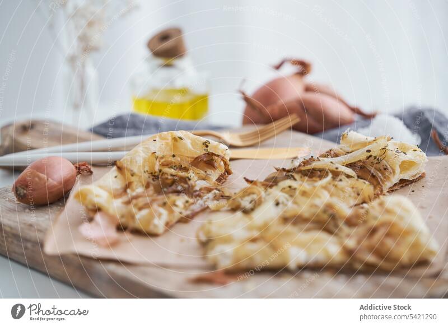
1. What's the range from the camera to the spot at [154, 219] in cm? Number only.
48.4
2. What's the range from the camera to the cork stopper in cm? Number only.
77.2
3. What's the depth to the spot at [101, 270] in cm? Number only.
47.1
4. Measured from the camera, is the spot at [365, 273] farther than the blurred background bottle located at [170, 80]?
No.
5. Depth reading at the spot at [139, 271] in cm? Number only.
46.5
6. Report the point-to-point distance between the blurred background bottle located at [170, 80] and the spot at [101, 270]. (Unit: cm) Number only.
36.0
